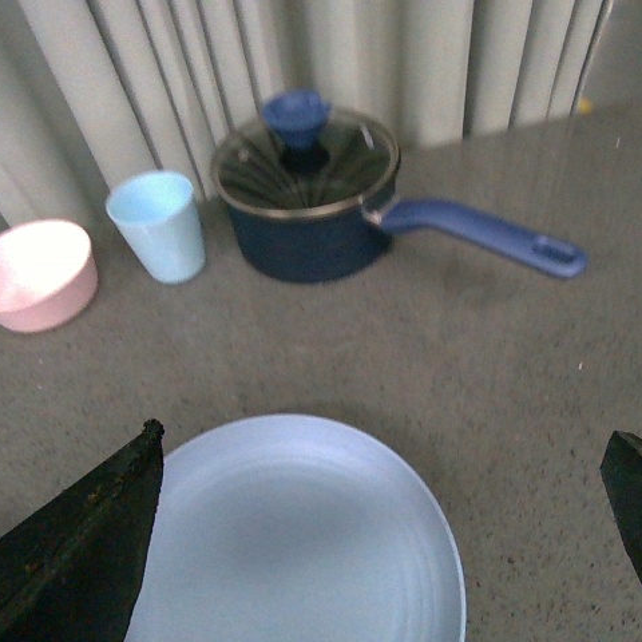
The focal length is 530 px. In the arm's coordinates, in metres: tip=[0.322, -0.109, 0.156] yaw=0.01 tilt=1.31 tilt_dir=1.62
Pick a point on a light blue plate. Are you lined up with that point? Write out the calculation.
Light blue plate: at (296, 537)
Where the gripper would land if it went straight down: below the image
Gap right in the image ≈ -0.060 m
Gap up in the image ≈ 0.087 m
Image right, in the arm's axes = (cos(yaw), sin(yaw)) = (cos(0.01), sin(0.01)) = (1.000, 0.010)
Image up, in the arm's axes = (-sin(yaw), cos(yaw)) = (-0.010, 1.000)
Move = gap right × image right + gap up × image up = -0.060 × (1.000, 0.010) + 0.087 × (-0.010, 1.000) = (-0.061, 0.086) m
Goal = tip + move = (0.322, -0.109) + (-0.061, 0.086) = (0.261, -0.023) m
Length of the move = √((-0.061)² + 0.086²) = 0.105 m
Lined up (within 0.02 m)? 0.105 ≥ 0.02, so no
